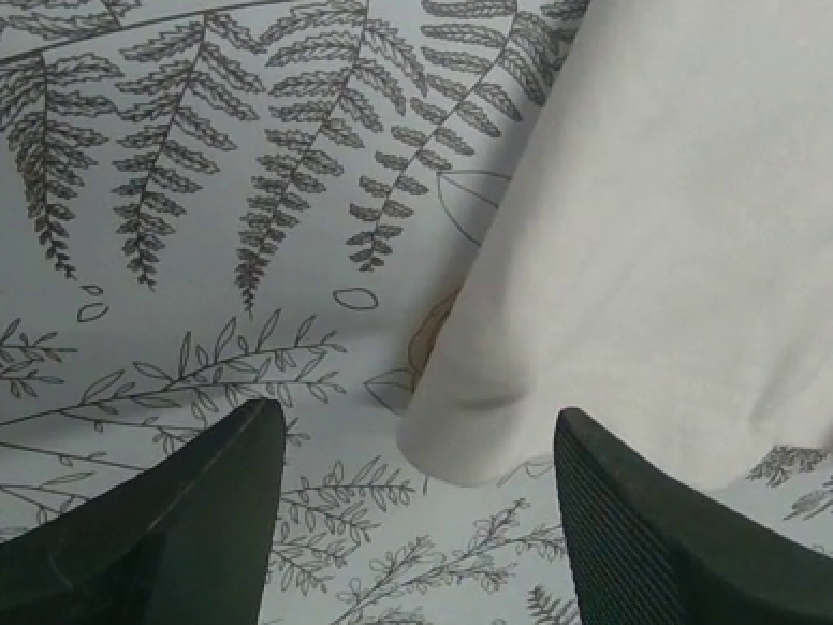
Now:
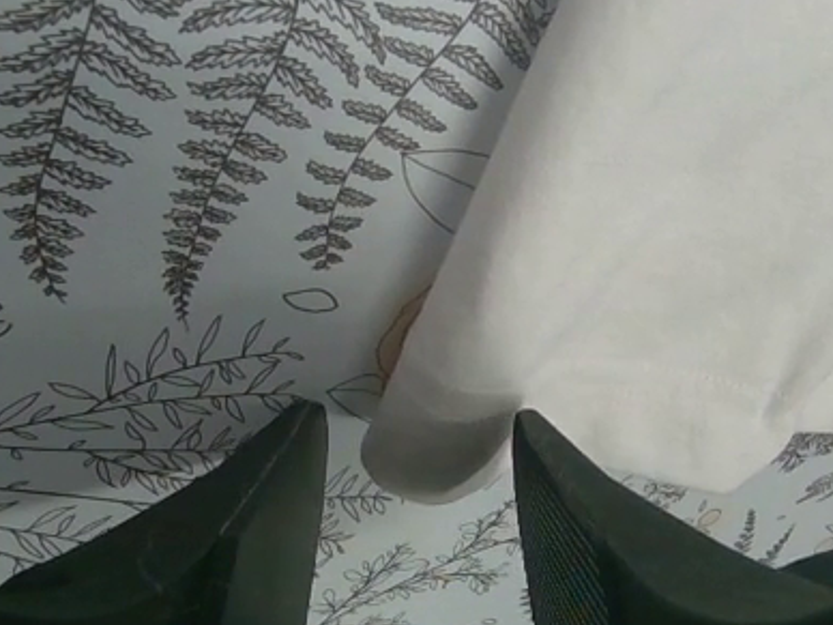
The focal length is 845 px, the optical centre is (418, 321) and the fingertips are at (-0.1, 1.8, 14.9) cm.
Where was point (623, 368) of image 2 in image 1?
[625, 371]
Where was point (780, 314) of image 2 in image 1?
[760, 328]
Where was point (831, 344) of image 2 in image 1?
[807, 358]
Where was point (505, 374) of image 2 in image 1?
[524, 372]
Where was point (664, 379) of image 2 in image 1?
[660, 383]
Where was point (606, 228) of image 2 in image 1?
[607, 241]
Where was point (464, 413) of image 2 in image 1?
[488, 408]
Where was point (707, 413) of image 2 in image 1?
[698, 418]
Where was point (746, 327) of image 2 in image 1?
[731, 338]
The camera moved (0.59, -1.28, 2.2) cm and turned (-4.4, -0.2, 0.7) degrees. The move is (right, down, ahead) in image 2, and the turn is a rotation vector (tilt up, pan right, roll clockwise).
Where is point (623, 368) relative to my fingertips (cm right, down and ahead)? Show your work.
Match in image 1: (625, 371)
Lens distortion: small
With the camera's turn undone = (625, 371) rotated by (4.4, 0.2, -0.7) degrees = (628, 304)
Disparity in y = 304 - 368 = -64 px
Pixels from centre = 304 - 321 = -17 px
Depth = (focal length × move down - pixels from centre × move ahead) / disparity = (845 × (-1.28) - (-17) × 2.2) / (-64) = (-1081.6 - (-37.4)) / (-64) = -1044.2 / (-64) = 16.3 cm
Right of the camera = (x - centre x) × depth / focal length = (623 - 418) × 16.3 / 845 = 4.0 cm
Down from the camera = (y - centre y) × depth / focal length = (368 - 321) × 16.3 / 845 = 0.9 cm
From the fingertips = (right, down, depth) - fingertips = (4.0, 0.9, 16.3) - (-0.1, 1.8, 14.9) = (4.1, -0.9, 1.4) cm
Would closing now pinch that exact spot? no
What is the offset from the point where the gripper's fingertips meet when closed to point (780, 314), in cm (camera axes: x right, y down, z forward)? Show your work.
Match in image 1: (760, 328)
Lens distortion: small
With the camera's turn undone = (760, 328) rotated by (4.4, 0.2, -0.7) degrees = (764, 259)
Disparity in y = 259 - 314 = -55 px
Pixels from centre = 259 - 321 = -62 px
Depth = (focal length × move down - pixels from centre × move ahead) / disparity = (845 × (-1.28) - (-62) × 2.2) / (-55) = (-1081.6 - (-136.4)) / (-55) = -945.2 / (-55) = 17.2 cm
Right of the camera = (x - centre x) × depth / focal length = (780 - 418) × 17.2 / 845 = 7.4 cm
Down from the camera = (y - centre y) × depth / focal length = (314 - 321) × 17.2 / 845 = -0.1 cm
From the fingertips = (right, down, depth) - fingertips = (7.4, -0.1, 17.2) - (-0.1, 1.8, 14.9) = (7.5, -1.9, 2.3) cm
Would closing now pinch that exact spot? no
